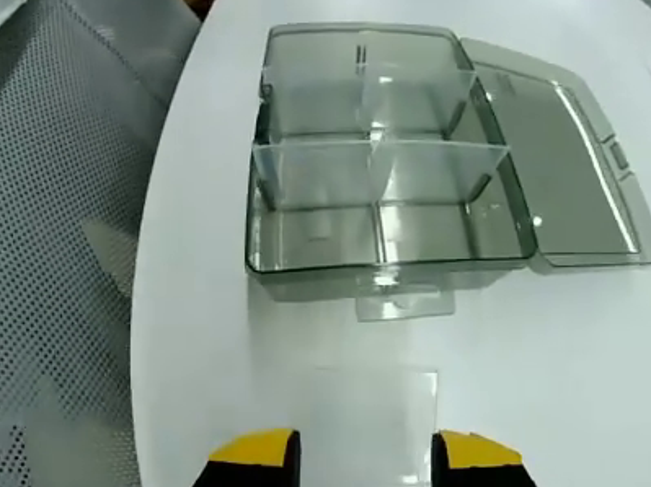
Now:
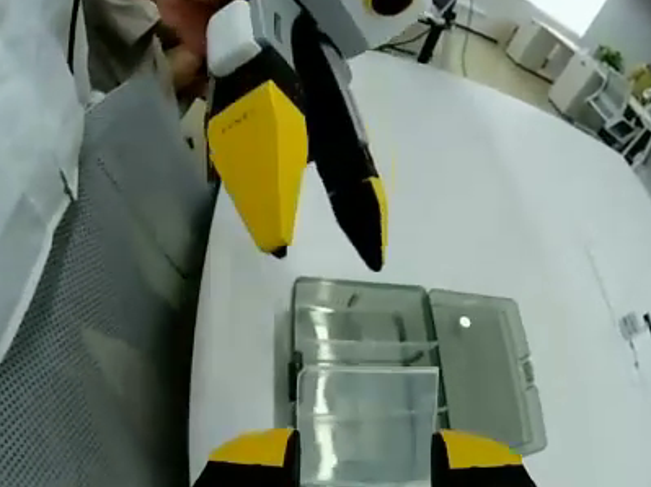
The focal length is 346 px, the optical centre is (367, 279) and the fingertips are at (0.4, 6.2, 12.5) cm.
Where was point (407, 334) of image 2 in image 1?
[442, 100]
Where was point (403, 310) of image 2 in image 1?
[433, 75]
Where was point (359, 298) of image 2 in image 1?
[367, 51]
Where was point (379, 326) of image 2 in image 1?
[401, 91]
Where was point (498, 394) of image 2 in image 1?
[581, 181]
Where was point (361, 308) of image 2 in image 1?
[372, 66]
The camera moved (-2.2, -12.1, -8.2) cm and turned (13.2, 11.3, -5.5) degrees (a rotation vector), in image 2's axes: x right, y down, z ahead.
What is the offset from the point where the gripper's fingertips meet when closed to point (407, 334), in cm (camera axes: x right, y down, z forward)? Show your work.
In image 1: (442, 100)
Lens distortion: too large to triangulate
Depth by eye ≈ 32.1 cm
Right of the camera = (x - centre x) × depth / focal length = (407 - 367) × 32.1 / 346 = 3.7 cm
Down from the camera = (y - centre y) × depth / focal length = (334 - 279) × 32.1 / 346 = 5.1 cm
Offset = (right, down, depth) - fingertips = (3.7, 5.1, 32.1) - (0.4, 6.2, 12.5) = (3.3, -1.1, 19.6) cm
If I closed now, would that point be between the fingertips? no
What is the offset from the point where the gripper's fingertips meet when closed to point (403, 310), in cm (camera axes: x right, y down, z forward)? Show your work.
In image 1: (433, 75)
Lens distortion: too large to triangulate
Depth by eye ≈ 32.5 cm
Right of the camera = (x - centre x) × depth / focal length = (403 - 367) × 32.5 / 346 = 3.4 cm
Down from the camera = (y - centre y) × depth / focal length = (310 - 279) × 32.5 / 346 = 2.9 cm
Offset = (right, down, depth) - fingertips = (3.4, 2.9, 32.5) - (0.4, 6.2, 12.5) = (3.0, -3.3, 20.0) cm
If I closed now, would that point be between the fingertips? no
